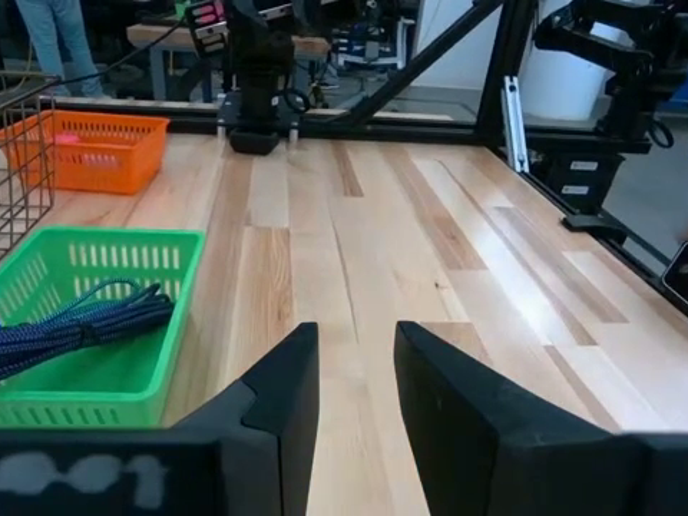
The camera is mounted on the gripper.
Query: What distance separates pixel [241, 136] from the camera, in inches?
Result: 24.4 inches
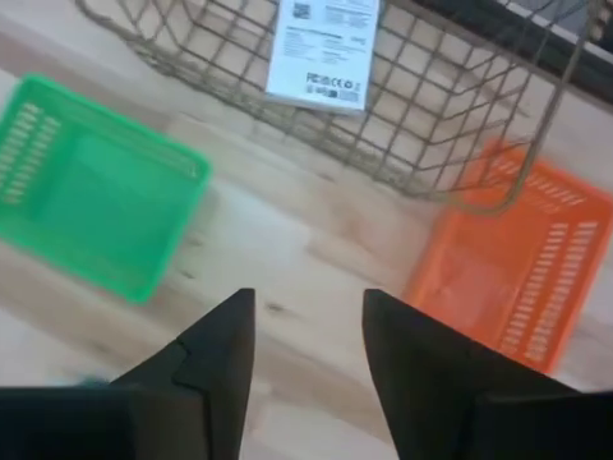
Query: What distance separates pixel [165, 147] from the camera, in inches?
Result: 11.5 inches
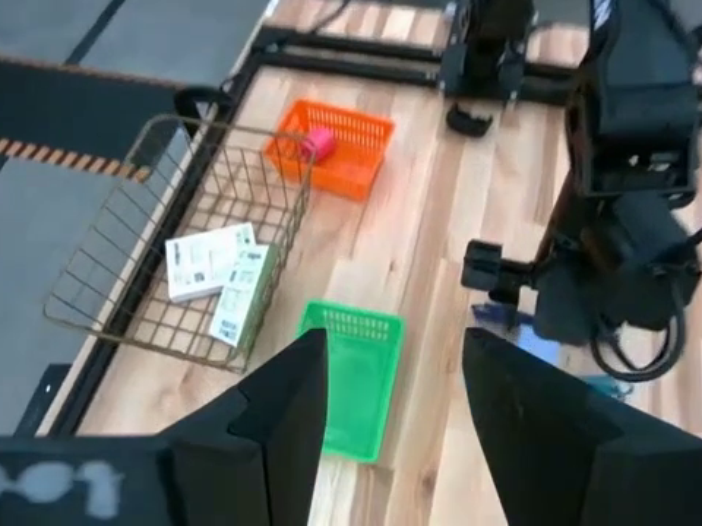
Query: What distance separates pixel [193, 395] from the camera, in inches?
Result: 21.4 inches
